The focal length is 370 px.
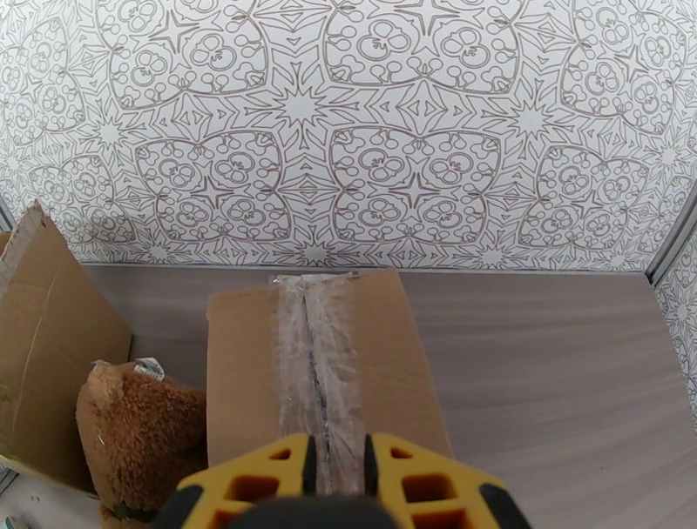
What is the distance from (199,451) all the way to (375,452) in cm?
24.9

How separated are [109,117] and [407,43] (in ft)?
1.13

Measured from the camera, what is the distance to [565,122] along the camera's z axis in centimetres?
32.3

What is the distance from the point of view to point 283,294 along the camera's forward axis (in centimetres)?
25.0

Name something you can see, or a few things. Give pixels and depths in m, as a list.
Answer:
- brown plush toy [139, 426]: 0.209 m

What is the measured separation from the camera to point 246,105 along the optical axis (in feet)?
1.12

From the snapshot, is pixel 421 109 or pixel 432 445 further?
pixel 421 109

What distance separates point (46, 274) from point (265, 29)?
1.009 feet

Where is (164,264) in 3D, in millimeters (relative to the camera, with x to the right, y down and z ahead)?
(-272, -3, 505)

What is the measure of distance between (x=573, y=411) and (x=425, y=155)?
0.34 metres

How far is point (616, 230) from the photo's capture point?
16.61 inches

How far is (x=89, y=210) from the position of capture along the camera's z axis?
1.449 ft

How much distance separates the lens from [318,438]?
18.4cm

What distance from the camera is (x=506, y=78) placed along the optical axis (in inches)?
11.79

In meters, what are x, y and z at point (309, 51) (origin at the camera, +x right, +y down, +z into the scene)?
(-0.032, -0.202, 0.298)

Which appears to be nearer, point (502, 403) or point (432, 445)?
point (432, 445)

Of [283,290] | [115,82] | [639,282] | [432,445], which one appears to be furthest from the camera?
[639,282]

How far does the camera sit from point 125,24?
0.26 meters
